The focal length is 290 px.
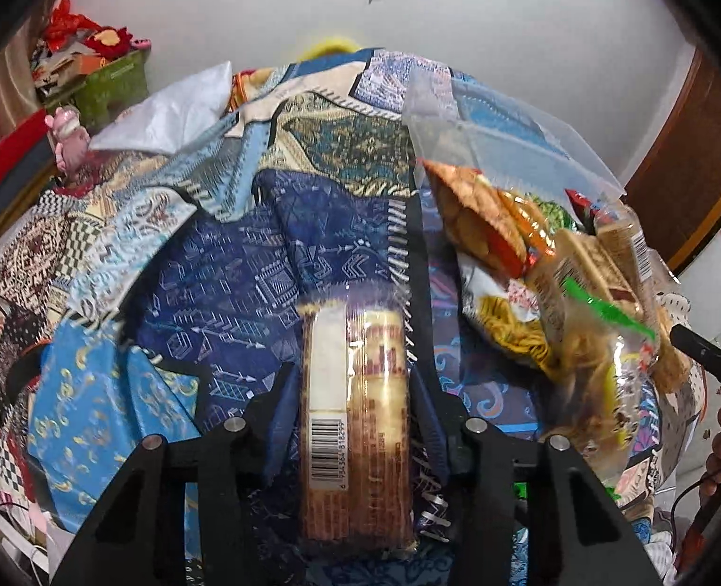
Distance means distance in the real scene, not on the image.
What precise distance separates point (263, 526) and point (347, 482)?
5.3 cm

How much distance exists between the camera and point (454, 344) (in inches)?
5.78

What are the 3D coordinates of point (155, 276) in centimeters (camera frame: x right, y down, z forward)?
(-13.8, -1.1, 16.1)

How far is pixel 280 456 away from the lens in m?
0.07

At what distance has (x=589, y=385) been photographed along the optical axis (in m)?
0.09

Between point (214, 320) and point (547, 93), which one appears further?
point (547, 93)

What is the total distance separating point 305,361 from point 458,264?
119mm

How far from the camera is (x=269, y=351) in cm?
14.7

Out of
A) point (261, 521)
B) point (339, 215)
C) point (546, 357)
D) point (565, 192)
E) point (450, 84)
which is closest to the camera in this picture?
point (261, 521)

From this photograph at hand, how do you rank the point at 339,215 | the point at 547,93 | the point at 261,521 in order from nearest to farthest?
1. the point at 261,521
2. the point at 339,215
3. the point at 547,93

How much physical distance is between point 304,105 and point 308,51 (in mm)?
1107

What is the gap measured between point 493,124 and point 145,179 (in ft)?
2.06

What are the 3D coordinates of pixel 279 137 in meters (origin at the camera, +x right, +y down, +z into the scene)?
(-0.083, -0.162, 0.262)

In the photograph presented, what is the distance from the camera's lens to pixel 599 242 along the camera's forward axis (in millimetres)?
145

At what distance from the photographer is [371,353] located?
4.31 inches

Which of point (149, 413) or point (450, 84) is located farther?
point (450, 84)

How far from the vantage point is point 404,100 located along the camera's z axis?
1.220ft

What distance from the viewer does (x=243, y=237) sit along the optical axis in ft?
0.63

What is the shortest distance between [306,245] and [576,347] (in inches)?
6.26

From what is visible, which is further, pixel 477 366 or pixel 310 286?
pixel 310 286

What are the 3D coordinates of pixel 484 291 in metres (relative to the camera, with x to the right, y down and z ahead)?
(0.065, -0.001, 0.142)

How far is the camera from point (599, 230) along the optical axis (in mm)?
149

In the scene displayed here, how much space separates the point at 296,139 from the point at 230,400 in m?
0.25
